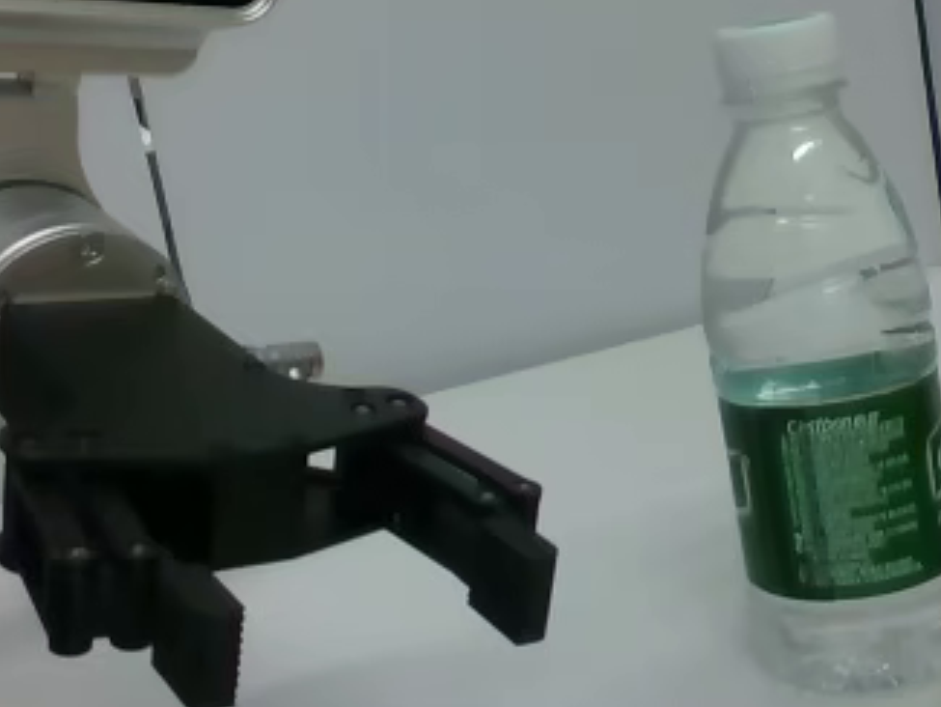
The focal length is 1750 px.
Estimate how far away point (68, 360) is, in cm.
37.0
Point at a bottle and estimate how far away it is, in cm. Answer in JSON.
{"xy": [817, 294], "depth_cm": 44.7}
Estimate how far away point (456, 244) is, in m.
0.884
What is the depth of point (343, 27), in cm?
85.2
